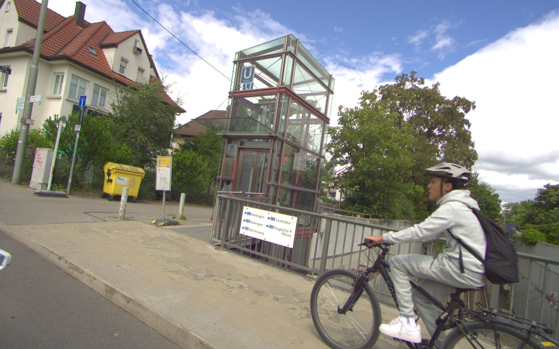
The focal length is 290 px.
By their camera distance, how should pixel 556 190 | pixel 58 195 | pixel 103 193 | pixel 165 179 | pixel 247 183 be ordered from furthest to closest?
pixel 556 190
pixel 103 193
pixel 58 195
pixel 247 183
pixel 165 179

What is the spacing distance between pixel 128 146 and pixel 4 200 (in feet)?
21.2

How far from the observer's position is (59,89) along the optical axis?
1915 cm

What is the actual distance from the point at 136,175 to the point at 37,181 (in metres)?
3.27

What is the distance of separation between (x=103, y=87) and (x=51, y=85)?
3001 mm

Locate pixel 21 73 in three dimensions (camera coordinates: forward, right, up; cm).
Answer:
(1833, -1654, 669)

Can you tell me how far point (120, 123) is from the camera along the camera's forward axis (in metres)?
14.4

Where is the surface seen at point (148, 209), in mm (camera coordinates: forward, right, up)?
(10481, -4811, -959)

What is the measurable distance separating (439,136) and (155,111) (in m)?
28.7

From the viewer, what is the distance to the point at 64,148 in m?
11.4

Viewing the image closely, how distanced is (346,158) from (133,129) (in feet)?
45.0

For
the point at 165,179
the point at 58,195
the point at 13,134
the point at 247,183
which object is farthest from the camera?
the point at 13,134

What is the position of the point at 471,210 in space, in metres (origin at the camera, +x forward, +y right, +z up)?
(1.92, 1.28, -0.18)

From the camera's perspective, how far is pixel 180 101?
1567cm

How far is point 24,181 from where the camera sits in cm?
1076

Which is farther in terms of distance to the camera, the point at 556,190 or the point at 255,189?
the point at 556,190

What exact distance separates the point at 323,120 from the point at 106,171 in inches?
345

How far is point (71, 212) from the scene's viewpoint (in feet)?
24.5

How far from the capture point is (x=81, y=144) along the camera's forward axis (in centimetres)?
1135

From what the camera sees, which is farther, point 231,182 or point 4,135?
point 4,135

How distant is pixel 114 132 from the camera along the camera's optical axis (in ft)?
45.7

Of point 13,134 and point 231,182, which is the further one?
point 13,134

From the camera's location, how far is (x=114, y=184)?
11167 millimetres
